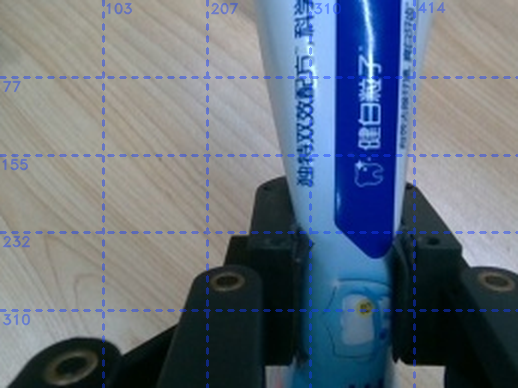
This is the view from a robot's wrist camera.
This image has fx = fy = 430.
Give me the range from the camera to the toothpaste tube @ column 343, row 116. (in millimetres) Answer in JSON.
{"value_mm": 74}
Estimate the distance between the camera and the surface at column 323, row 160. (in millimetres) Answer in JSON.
{"value_mm": 76}
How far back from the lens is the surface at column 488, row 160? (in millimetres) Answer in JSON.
{"value_mm": 193}
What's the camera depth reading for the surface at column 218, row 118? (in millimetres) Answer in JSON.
{"value_mm": 227}
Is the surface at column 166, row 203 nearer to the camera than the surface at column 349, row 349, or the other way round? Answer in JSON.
{"value": "surface at column 349, row 349"}
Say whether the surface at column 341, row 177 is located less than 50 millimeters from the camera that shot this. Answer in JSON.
{"value": false}
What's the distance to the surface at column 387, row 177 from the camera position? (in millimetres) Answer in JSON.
{"value_mm": 76}
